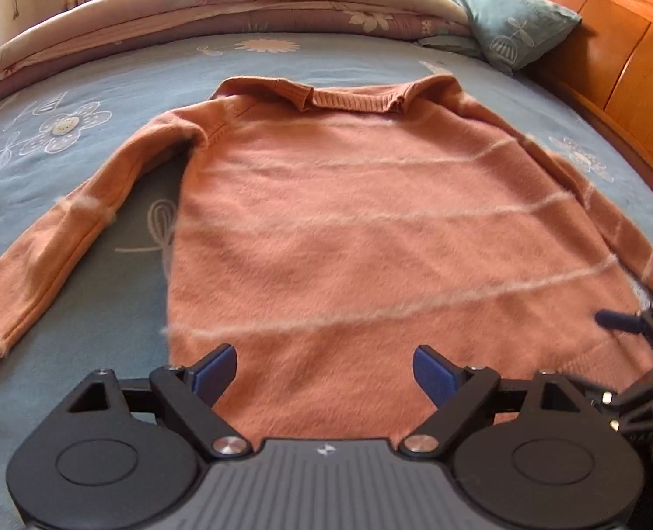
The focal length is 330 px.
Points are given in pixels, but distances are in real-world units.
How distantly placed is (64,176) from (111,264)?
0.624ft

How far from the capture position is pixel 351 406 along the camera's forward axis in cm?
17.5

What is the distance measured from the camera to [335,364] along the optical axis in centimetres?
19.1

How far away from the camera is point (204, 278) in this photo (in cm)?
21.6

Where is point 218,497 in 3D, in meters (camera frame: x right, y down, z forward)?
(-0.018, 0.040, 0.043)

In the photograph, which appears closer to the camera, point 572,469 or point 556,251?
point 572,469

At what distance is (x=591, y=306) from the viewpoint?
0.797ft

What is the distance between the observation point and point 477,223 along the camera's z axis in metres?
0.288

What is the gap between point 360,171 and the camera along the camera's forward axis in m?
0.319

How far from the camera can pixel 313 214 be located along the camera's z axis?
0.268m

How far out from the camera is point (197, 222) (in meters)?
0.239

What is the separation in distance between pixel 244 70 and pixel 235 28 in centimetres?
38.5

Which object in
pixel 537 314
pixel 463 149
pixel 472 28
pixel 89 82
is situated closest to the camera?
pixel 537 314

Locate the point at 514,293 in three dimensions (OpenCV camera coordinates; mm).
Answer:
(155, 23, 238)

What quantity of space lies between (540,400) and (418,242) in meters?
0.202

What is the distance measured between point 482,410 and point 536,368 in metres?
0.174

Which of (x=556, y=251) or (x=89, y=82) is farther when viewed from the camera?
(x=89, y=82)

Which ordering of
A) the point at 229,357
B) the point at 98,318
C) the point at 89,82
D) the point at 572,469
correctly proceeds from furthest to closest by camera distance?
the point at 89,82 > the point at 98,318 > the point at 229,357 > the point at 572,469

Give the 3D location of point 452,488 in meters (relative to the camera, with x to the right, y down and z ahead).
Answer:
(0.023, 0.040, 0.045)

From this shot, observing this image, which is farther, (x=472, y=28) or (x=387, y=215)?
(x=472, y=28)

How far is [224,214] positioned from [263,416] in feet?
0.513

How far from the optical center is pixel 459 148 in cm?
36.8

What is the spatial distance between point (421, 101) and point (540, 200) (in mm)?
216
